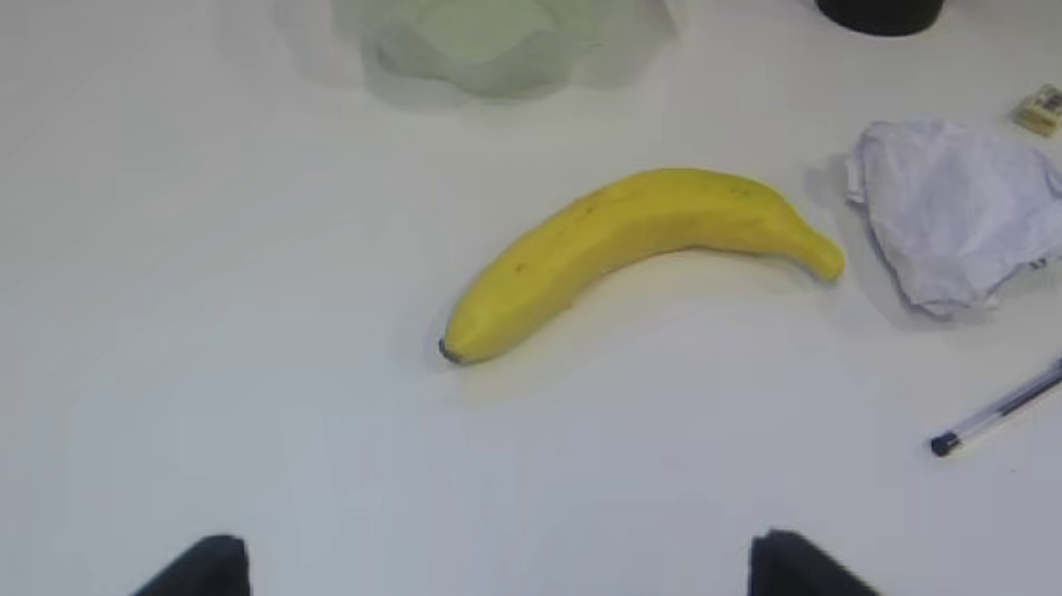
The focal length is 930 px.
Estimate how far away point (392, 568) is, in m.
0.372
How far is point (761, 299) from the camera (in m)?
0.459
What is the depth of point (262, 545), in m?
0.380
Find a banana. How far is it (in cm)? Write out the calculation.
Position in the image: (655, 212)
Edges: (471, 287), (796, 213)
Size in pixels = √((796 - 471)² + (287 - 213)²) = 333 px
True size ≈ 16.7 cm
Depth = focal length × true size / size in pixels = 930 × 16.7 / 333 = 46.6 cm
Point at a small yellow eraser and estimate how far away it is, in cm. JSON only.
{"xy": [1045, 110], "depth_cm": 53.3}
